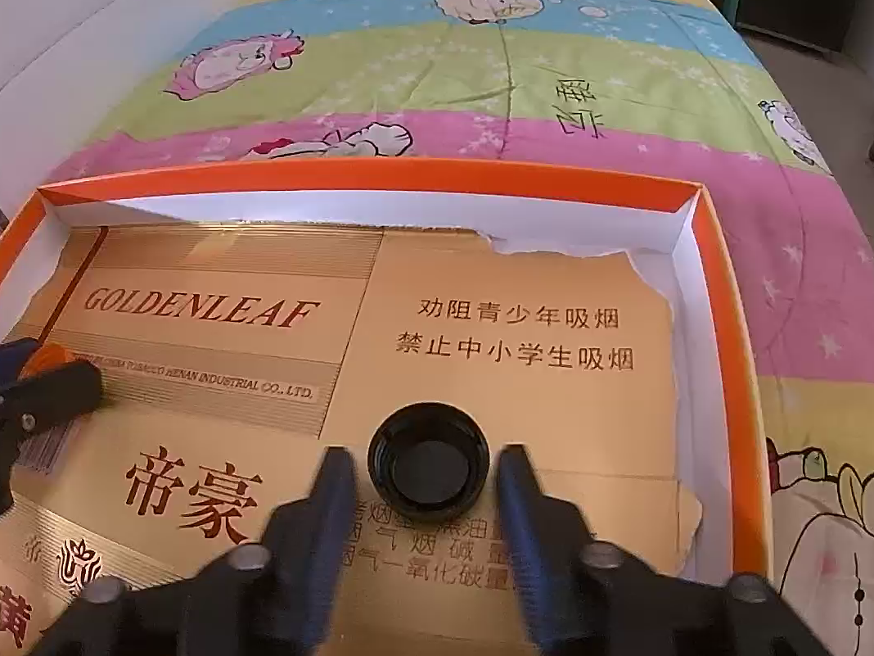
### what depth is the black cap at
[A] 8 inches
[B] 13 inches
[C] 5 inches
[C]

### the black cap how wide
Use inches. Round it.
1 inch

